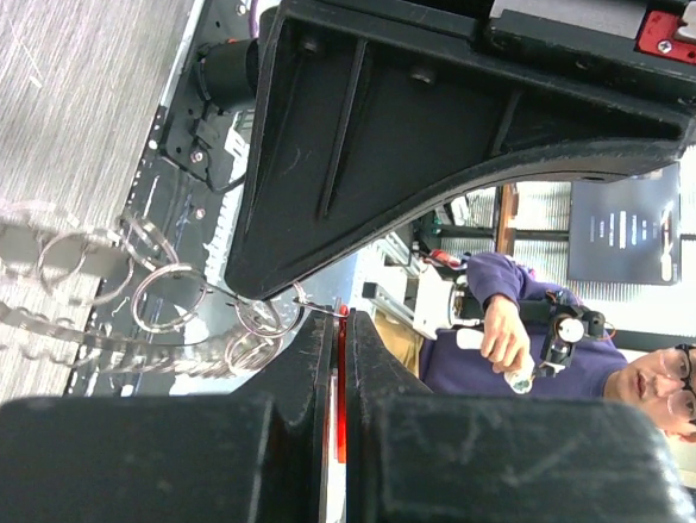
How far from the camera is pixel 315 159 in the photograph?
0.426 feet

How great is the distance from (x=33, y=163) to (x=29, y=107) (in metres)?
0.037

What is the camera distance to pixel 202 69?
0.433 meters

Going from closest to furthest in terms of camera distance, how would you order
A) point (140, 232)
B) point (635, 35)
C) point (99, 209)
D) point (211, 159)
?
point (635, 35) < point (99, 209) < point (140, 232) < point (211, 159)

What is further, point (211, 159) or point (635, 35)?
point (211, 159)

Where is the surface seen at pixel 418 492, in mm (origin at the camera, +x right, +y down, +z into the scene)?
(5, 15, 31)

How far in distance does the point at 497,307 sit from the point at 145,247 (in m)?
0.744

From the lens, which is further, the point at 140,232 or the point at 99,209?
the point at 140,232

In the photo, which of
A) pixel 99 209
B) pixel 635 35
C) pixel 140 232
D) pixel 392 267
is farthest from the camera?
pixel 392 267

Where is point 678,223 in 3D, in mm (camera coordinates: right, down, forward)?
(2468, -284, 3475)

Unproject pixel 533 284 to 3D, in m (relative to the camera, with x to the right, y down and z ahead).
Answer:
(0.452, 0.055, 1.139)

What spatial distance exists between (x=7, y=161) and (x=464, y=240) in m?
3.885

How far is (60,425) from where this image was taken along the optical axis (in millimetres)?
33

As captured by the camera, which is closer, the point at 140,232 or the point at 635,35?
the point at 635,35

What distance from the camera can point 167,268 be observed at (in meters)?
0.417

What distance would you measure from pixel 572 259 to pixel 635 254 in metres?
0.432

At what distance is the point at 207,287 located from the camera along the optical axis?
0.476 m

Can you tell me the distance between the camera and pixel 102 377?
37.4cm

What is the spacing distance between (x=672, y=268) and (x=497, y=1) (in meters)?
4.057

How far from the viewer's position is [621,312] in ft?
11.629

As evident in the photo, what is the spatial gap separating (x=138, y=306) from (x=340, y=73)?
34.2 cm

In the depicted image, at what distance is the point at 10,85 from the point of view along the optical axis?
11.77 inches

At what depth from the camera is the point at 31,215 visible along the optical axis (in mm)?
316
